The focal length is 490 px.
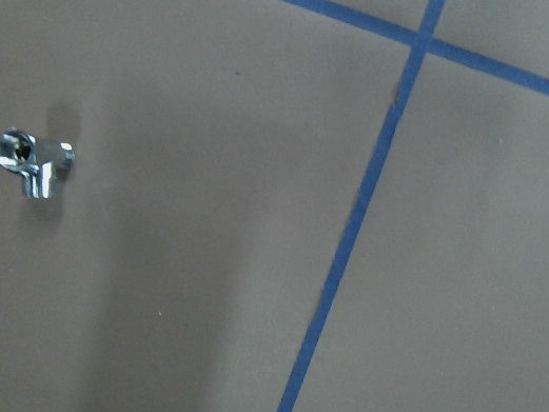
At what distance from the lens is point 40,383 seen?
14.05 inches

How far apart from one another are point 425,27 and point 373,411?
27.0cm

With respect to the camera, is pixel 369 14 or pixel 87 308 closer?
pixel 369 14

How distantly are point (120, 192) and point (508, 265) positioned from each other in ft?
0.905

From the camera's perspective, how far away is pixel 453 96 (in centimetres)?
33.1

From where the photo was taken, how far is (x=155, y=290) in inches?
13.74

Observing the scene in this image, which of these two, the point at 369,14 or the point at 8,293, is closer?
the point at 369,14

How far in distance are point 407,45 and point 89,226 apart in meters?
0.255

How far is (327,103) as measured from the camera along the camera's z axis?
33.6 centimetres

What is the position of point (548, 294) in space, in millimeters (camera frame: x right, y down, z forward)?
(190, 62, 336)

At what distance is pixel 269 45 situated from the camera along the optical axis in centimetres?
33.5

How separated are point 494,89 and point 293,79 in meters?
0.137

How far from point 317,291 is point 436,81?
0.166m

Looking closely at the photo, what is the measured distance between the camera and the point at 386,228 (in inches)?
13.33

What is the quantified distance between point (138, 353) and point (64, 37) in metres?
0.229

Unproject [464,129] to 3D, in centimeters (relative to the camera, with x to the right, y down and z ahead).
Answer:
(13.0, -5.3, 33.2)

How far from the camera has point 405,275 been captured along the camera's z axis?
34.0 centimetres

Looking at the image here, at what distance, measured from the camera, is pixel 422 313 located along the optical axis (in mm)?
341

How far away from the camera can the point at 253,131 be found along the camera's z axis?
0.339m

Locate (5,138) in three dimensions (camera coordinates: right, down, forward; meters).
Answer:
(-0.159, -0.040, 0.290)
